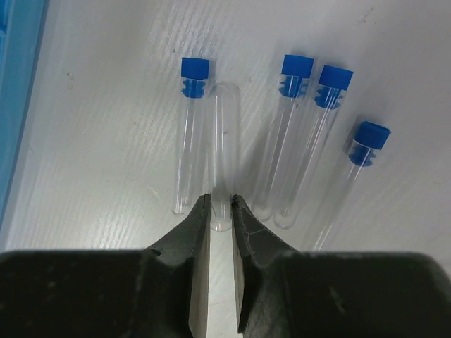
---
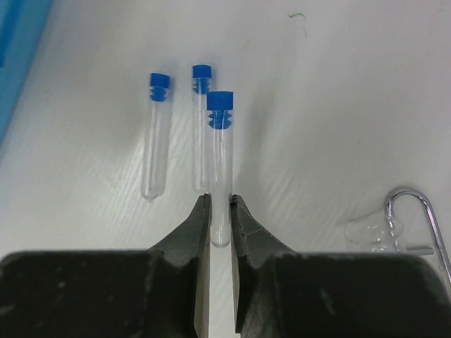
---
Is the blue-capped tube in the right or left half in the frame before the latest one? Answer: right
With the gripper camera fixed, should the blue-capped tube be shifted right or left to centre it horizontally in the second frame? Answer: right
